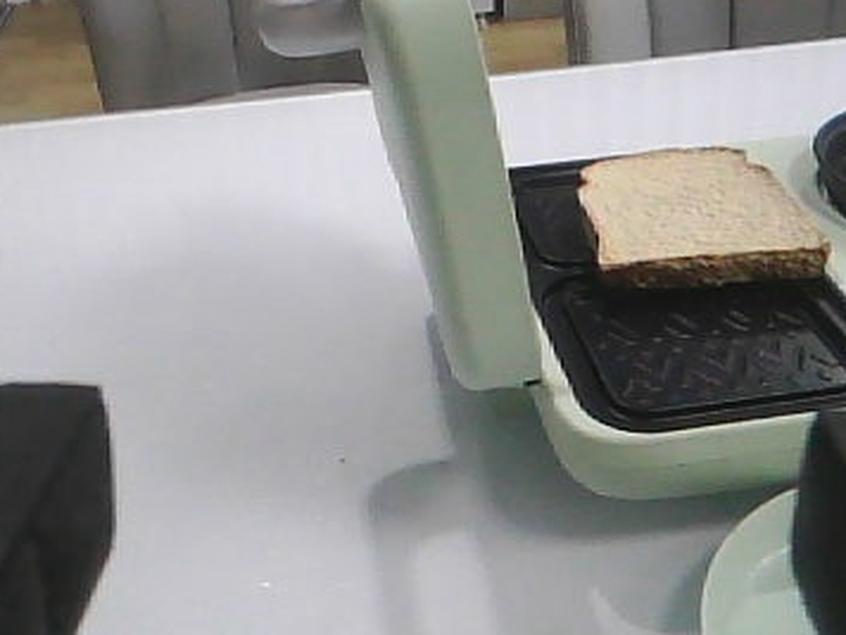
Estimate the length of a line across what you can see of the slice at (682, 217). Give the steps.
Physical span ≈ 10.4 cm
Endpoints: (589, 223), (805, 211)
Apparent span = √((805 − 589)² + (223 − 211)²) = 216 px
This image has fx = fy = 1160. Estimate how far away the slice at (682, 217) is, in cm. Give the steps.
Distance = focal length × physical span / apparent span = 1160 × 10.4 / 216 = 55.9 cm
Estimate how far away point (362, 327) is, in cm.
62.8
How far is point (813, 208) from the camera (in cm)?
60.2
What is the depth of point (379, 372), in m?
0.59
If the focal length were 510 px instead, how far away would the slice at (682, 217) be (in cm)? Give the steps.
Distance = focal length × physical span / apparent span = 510 × 10.4 / 216 = 24.6 cm
